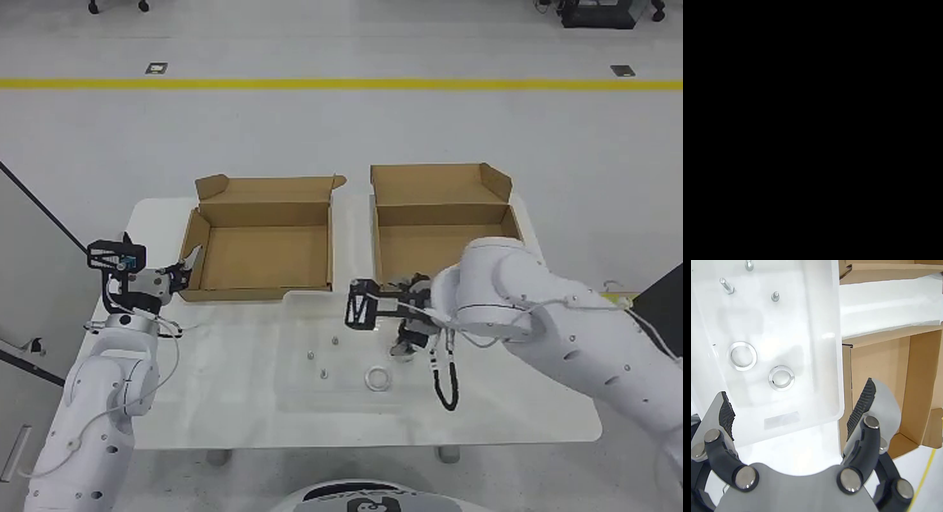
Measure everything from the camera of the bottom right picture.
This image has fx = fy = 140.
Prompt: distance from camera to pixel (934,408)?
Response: Approximately 55.5 cm.

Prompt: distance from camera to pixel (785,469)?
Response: Approximately 36.1 cm.

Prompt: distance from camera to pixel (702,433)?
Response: Approximately 7.5 cm.

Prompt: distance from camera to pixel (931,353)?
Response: Approximately 31.8 cm.

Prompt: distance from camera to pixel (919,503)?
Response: Approximately 288.7 cm.

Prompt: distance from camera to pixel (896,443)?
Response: Approximately 42.5 cm.

